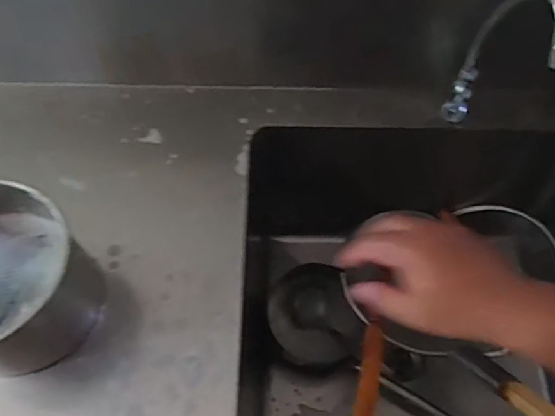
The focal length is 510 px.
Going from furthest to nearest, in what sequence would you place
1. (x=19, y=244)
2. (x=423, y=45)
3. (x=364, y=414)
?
1. (x=423, y=45)
2. (x=19, y=244)
3. (x=364, y=414)

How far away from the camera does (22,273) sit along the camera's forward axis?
1.772 ft

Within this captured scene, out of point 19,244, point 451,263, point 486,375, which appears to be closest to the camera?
point 451,263

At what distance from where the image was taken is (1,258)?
1.786 ft

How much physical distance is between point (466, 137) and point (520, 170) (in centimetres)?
10.3

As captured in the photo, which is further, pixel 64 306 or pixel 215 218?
pixel 215 218

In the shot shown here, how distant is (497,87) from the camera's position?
64.1 cm

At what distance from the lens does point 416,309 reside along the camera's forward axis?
38.1 cm

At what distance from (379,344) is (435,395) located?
343 mm

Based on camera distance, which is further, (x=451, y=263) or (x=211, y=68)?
(x=211, y=68)

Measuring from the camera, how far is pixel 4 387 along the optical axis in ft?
1.796

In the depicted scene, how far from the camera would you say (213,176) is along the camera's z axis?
2.197ft

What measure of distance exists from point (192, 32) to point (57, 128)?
287mm

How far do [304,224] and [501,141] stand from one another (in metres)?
0.361

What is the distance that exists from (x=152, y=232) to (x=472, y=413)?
591 millimetres

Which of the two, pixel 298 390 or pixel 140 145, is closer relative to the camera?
pixel 140 145

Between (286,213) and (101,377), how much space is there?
17.79 inches

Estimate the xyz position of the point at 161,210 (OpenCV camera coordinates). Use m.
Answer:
(-0.137, 0.007, 0.652)

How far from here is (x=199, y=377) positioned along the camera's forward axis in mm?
532

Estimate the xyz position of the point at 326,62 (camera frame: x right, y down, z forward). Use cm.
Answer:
(8.4, -23.0, 85.1)

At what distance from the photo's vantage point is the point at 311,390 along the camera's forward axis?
0.806 meters

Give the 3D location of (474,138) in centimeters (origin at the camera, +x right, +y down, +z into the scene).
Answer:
(32.6, -11.2, 82.6)

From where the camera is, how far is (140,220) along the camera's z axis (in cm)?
64.2
